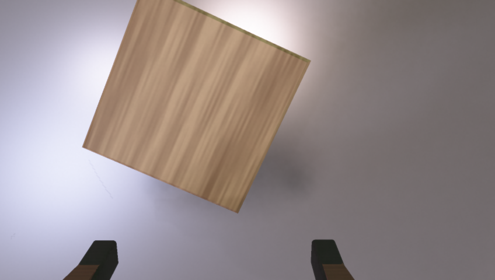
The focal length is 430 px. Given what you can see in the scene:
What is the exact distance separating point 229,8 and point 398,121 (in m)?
0.078

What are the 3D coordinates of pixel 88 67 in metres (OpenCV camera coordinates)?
(-0.061, -0.028, 0.164)

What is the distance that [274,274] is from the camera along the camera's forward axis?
0.183 meters

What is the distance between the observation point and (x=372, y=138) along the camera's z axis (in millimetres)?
169

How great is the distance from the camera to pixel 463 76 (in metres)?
0.163

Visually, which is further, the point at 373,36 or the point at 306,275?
the point at 306,275

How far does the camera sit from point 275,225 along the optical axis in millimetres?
178

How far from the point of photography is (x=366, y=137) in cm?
16.9

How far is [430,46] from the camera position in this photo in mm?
161

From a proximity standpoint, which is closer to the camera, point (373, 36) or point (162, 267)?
point (373, 36)

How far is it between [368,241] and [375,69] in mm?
71

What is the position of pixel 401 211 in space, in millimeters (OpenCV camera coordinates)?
(63, 29, 176)

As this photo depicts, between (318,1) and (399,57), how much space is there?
3.7 centimetres

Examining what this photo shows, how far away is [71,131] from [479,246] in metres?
0.174

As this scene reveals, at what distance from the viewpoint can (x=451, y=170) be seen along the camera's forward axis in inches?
6.76

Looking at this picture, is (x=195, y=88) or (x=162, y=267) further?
(x=162, y=267)

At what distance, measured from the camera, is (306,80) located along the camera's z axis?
16.4 cm
